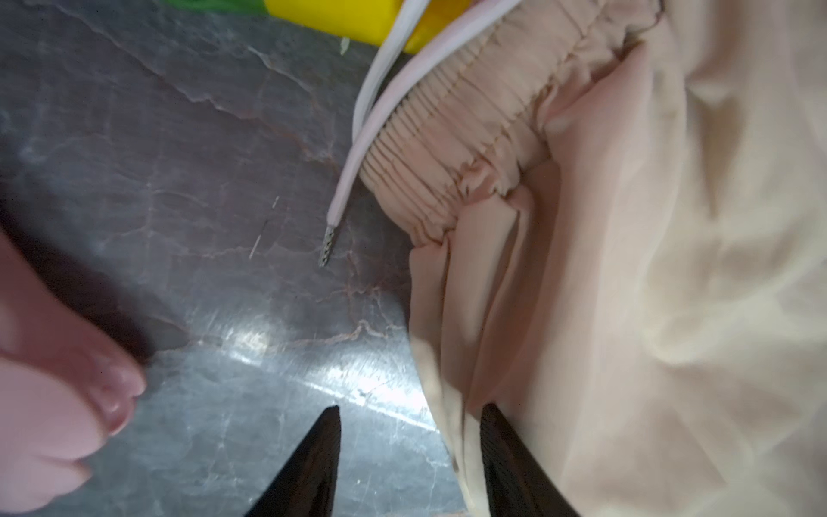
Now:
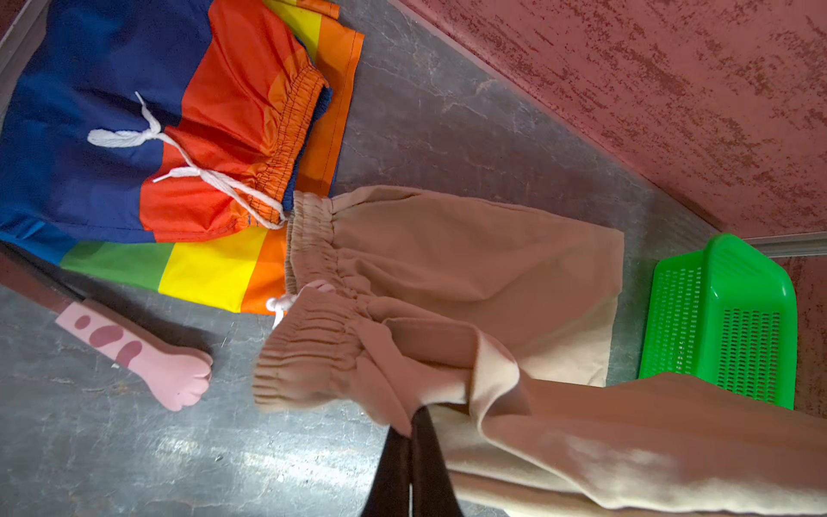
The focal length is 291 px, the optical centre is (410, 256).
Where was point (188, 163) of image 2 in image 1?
out of view
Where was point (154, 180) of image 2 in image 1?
out of view
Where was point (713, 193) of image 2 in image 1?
out of view
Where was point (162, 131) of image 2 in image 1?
out of view
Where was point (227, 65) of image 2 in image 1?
out of view
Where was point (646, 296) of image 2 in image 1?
out of view
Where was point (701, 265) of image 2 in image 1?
out of view
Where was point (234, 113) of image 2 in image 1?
out of view
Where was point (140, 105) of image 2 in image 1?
out of view
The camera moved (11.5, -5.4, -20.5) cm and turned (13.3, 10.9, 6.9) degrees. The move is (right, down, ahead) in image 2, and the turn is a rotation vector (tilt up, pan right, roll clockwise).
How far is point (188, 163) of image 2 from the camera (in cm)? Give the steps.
Same point in image 1: out of view, so can't triangulate
Depth by eye ≈ 24.9 cm
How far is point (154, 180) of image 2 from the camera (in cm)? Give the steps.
Same point in image 1: out of view, so can't triangulate
Depth by eye ≈ 23.8 cm
